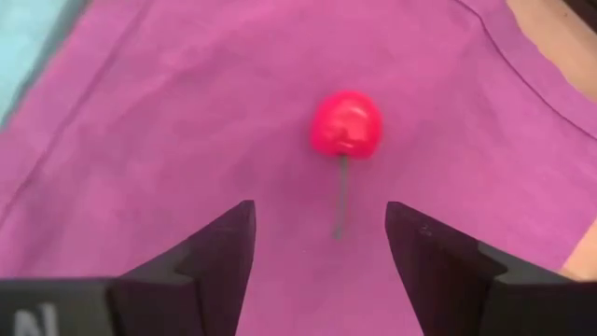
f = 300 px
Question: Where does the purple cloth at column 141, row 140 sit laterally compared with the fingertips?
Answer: left 6.5 centimetres

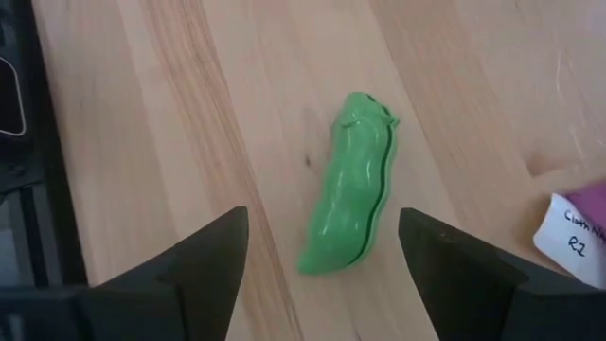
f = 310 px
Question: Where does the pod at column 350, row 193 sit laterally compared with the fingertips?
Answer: right 1.0 centimetres

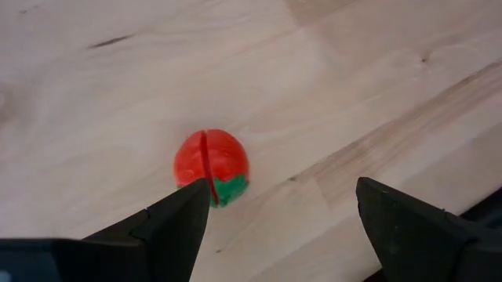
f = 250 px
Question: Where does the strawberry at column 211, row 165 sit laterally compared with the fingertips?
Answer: left 3.2 centimetres

